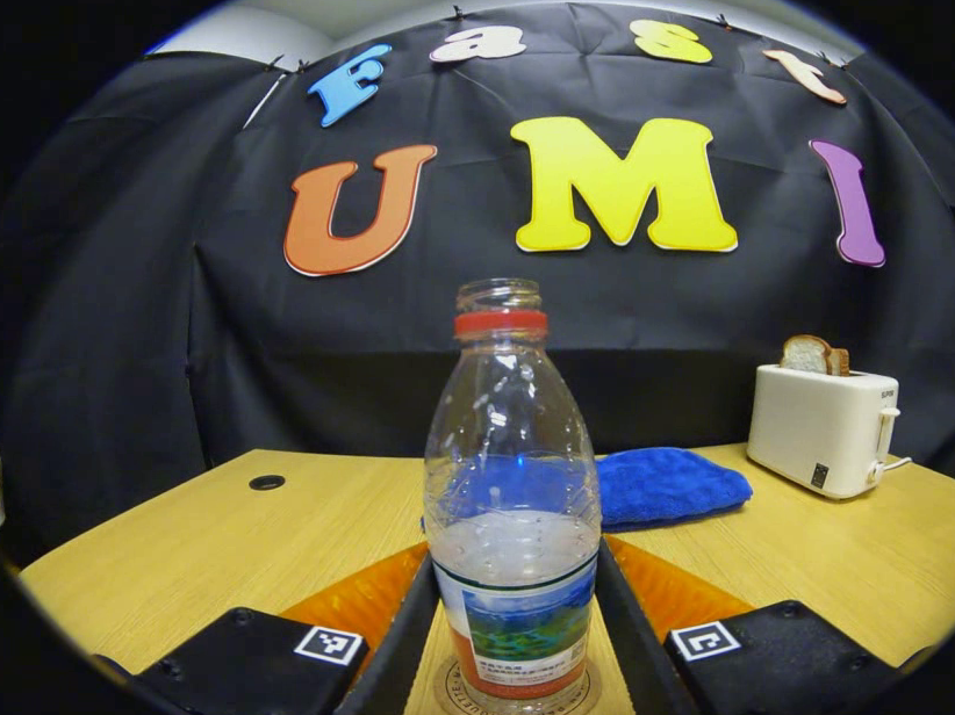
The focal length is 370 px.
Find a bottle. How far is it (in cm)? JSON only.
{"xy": [510, 521], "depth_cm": 9.7}
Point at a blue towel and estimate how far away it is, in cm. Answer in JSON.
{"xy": [666, 486], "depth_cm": 33.1}
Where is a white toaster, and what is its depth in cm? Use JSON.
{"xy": [820, 413], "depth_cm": 30.9}
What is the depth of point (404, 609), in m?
0.09
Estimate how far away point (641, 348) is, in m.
0.47
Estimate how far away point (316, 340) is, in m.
0.51
